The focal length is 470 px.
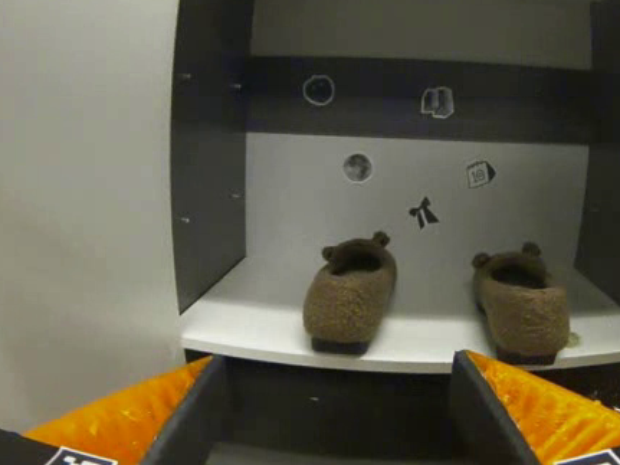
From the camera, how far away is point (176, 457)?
0.11 meters

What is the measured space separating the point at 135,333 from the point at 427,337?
11.40 inches

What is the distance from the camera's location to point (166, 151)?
1.295 feet

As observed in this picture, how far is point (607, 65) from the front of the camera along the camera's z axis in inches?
18.33

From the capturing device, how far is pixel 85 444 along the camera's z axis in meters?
0.10

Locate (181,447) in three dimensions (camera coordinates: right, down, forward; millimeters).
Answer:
(-36, 69, 113)

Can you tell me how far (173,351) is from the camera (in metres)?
0.45

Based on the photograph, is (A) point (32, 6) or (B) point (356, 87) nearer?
(A) point (32, 6)

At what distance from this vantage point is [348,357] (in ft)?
1.43

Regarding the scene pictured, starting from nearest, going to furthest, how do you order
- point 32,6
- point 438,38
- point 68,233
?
point 32,6, point 68,233, point 438,38

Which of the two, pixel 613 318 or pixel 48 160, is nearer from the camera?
pixel 48 160

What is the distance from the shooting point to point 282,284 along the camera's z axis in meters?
0.61

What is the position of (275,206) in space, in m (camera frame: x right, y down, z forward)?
(-0.049, -0.040, 0.646)

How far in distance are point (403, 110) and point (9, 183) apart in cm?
49.7

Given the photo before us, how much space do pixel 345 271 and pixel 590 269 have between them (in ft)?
1.11

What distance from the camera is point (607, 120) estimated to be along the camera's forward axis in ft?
1.60

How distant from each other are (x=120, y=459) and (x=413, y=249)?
579 mm

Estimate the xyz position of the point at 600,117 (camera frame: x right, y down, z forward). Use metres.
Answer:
(0.387, -0.162, 0.508)

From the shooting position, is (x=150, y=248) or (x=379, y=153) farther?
(x=379, y=153)

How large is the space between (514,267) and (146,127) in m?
0.40

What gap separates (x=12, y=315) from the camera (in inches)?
9.14

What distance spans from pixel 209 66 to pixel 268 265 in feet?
1.06

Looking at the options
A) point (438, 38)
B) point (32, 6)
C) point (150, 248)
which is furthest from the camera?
point (438, 38)
